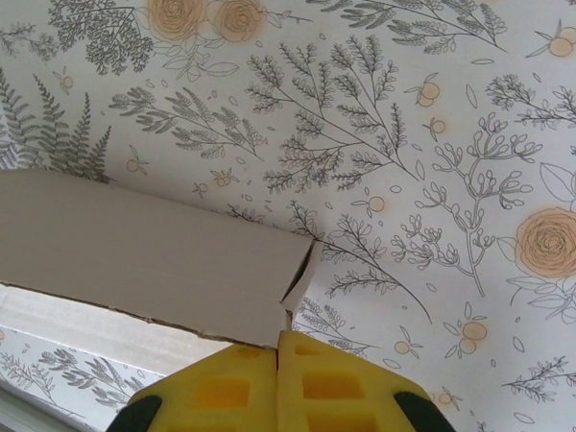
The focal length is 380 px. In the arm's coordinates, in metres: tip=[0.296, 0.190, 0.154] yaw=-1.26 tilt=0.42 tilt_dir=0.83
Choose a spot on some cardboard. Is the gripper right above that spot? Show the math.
Cardboard: pixel (155, 259)
Where the gripper would land: (319, 255)
Error right in the image ≈ -0.050 m
Error up in the image ≈ 0.016 m
Image right, in the arm's axes = (cos(yaw), sin(yaw)) = (cos(-1.26), sin(-1.26)) = (0.306, -0.952)
Image up, in the arm's axes = (-sin(yaw), cos(yaw)) = (0.952, 0.306)
Move = error right × image right + error up × image up = -0.050 × (0.306, -0.952) + 0.016 × (0.952, 0.306) = (0.000, 0.052) m
Target = tip + move = (0.296, 0.190) + (0.000, 0.052) = (0.296, 0.242) m
Length of the move = √(0.000² + 0.052²) = 0.052 m
Lined up (within 0.02 m)? 0.052 ≥ 0.02, so no
